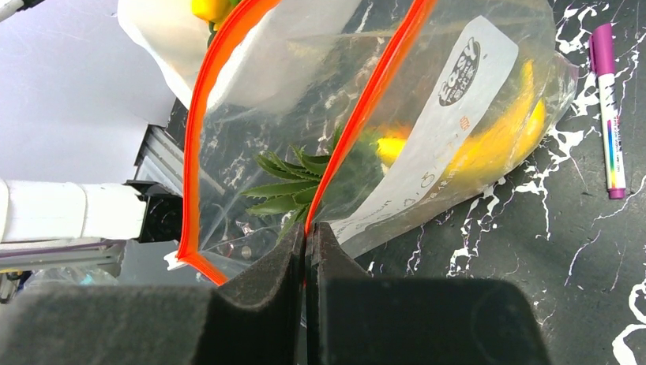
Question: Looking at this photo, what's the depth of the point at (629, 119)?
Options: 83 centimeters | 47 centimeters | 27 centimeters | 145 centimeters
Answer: 27 centimeters

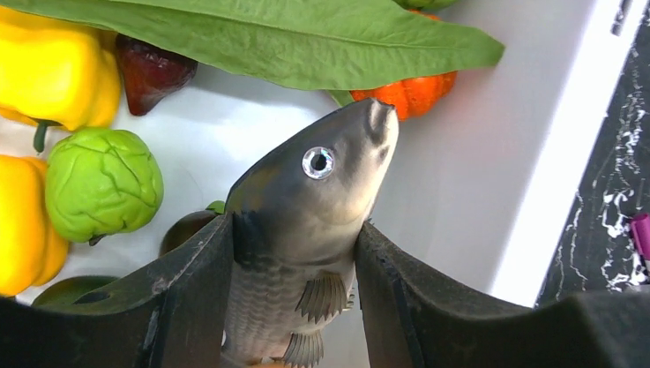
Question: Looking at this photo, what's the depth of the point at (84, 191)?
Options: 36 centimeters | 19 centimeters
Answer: 19 centimeters

